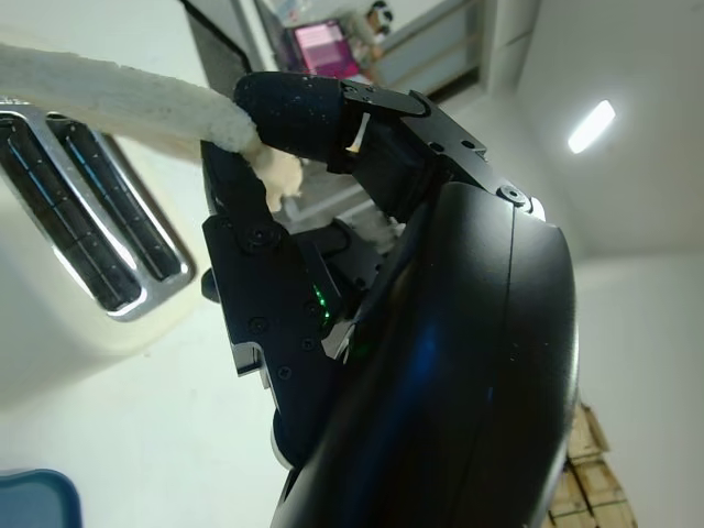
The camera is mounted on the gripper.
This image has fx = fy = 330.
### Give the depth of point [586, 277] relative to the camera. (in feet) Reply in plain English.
9.2 ft from the camera.

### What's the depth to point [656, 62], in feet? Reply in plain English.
Approximately 6.9 ft.

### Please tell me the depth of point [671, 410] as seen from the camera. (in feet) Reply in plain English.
Approximately 7.6 ft.

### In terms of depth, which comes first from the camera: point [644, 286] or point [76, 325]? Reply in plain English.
Should be point [76, 325].

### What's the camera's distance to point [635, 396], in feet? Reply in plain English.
About 7.9 ft from the camera.

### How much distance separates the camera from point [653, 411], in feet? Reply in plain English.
Depth: 7.7 ft.

